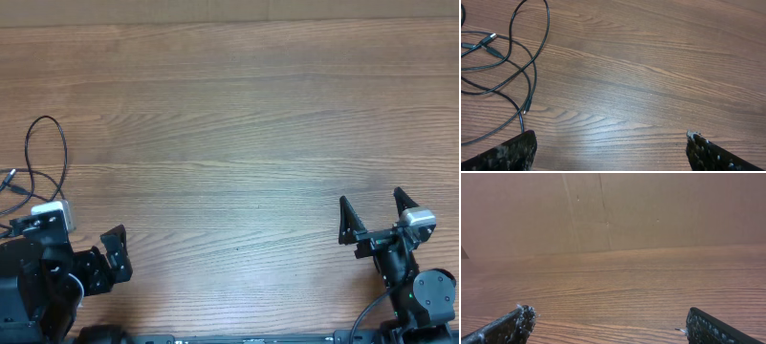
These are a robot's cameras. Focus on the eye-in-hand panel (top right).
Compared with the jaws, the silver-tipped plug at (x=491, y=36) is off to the left.
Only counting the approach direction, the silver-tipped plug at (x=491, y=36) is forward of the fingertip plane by 30.5 centimeters.
